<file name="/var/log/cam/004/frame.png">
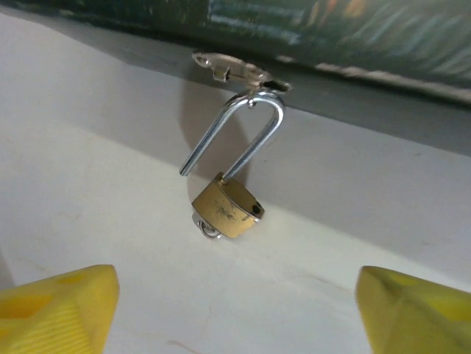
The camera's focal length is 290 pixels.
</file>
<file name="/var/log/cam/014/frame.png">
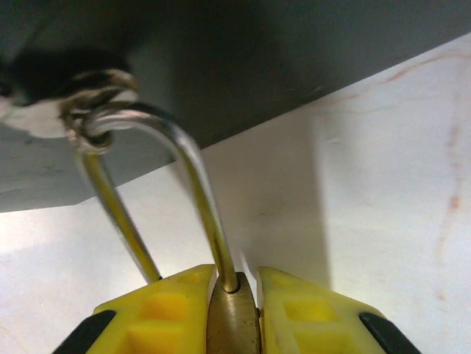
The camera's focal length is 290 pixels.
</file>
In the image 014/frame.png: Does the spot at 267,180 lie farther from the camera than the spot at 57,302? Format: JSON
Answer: {"answer": false}
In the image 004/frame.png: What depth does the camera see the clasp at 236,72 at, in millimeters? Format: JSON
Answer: {"answer_mm": 79}
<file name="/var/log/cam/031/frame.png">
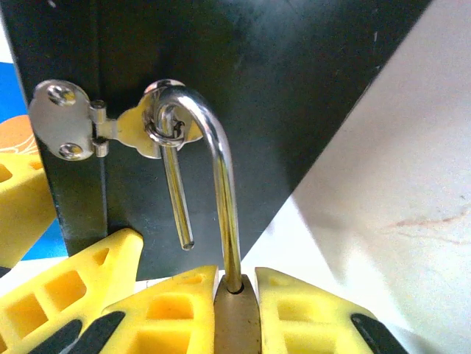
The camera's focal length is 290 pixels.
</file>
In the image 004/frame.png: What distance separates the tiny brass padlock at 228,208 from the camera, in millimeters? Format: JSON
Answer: {"answer_mm": 138}
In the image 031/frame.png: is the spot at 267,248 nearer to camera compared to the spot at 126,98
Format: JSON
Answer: {"answer": false}
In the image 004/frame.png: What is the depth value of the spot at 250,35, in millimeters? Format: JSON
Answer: {"answer_mm": 66}
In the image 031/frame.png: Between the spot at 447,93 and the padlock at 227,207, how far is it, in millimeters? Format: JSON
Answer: {"answer_mm": 56}
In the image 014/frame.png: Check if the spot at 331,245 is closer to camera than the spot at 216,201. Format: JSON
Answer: {"answer": true}
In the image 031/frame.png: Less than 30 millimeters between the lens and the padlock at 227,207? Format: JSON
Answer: {"answer": false}
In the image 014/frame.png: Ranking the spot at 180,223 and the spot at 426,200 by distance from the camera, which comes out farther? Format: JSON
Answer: {"answer": "spot at 180,223"}
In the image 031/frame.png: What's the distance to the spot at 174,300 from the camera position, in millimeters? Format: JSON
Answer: {"answer_mm": 72}
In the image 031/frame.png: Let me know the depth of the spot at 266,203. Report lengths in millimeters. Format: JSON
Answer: {"answer_mm": 119}
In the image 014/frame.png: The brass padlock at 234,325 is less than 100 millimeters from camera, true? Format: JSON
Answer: {"answer": true}
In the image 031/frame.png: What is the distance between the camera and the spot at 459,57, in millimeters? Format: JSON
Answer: {"answer_mm": 60}
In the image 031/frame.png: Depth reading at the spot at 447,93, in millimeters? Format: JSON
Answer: {"answer_mm": 62}
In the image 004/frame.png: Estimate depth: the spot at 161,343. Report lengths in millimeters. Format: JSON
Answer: {"answer_mm": 183}
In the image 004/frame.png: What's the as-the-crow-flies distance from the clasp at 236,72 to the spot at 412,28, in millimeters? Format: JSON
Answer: {"answer_mm": 41}
